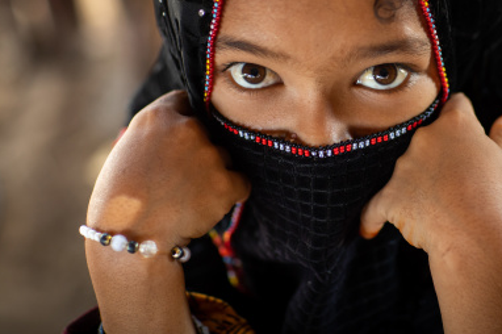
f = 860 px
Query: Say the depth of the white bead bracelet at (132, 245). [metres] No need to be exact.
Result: 0.42
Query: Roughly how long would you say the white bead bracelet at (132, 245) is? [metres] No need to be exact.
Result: 0.06
